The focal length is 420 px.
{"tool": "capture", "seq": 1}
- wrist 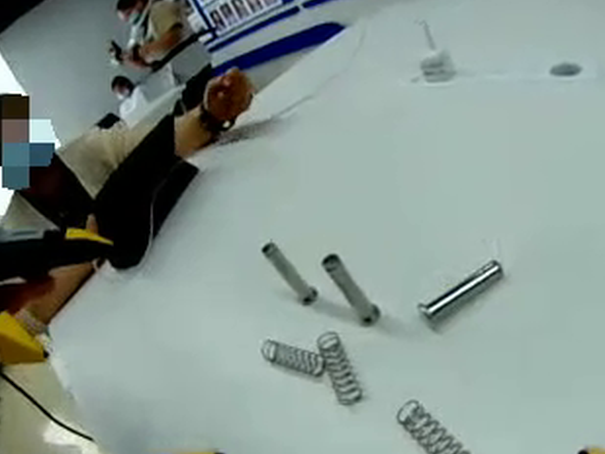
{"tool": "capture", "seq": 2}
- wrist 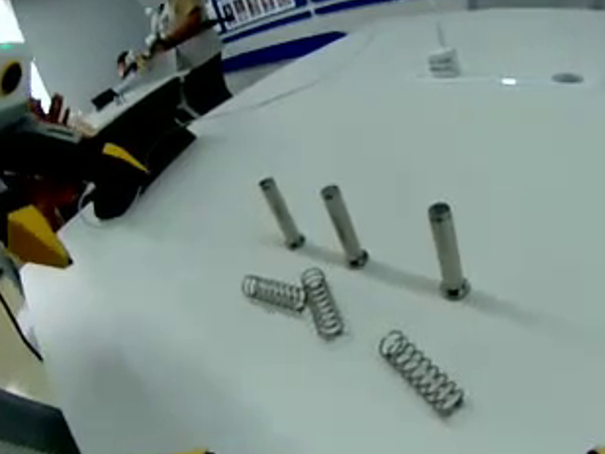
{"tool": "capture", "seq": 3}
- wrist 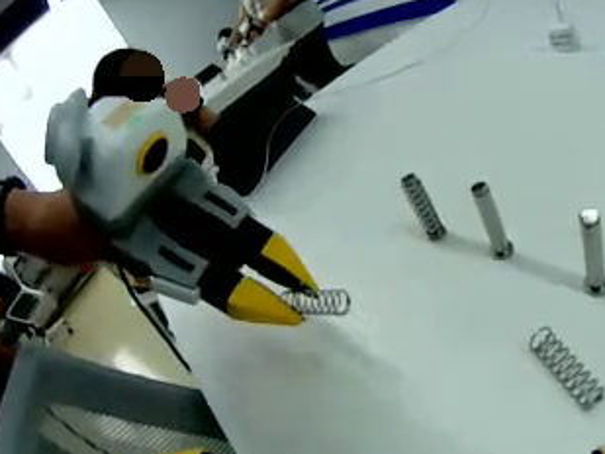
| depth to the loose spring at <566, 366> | 6.5 inches |
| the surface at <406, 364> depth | 9.4 inches |
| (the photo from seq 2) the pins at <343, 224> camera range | 10.0 inches |
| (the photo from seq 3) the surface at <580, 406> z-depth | 6.0 inches |
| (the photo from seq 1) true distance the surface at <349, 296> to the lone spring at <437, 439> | 4.2 inches |
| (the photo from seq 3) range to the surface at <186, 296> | 9.6 inches |
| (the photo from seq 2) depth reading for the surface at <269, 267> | 12.2 inches |
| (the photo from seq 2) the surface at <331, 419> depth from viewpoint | 7.3 inches |
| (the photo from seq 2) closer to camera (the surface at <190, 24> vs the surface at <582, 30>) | the surface at <582, 30> |
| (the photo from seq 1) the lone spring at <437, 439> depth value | 6.9 inches |
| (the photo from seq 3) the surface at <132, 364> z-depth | 84.8 inches |
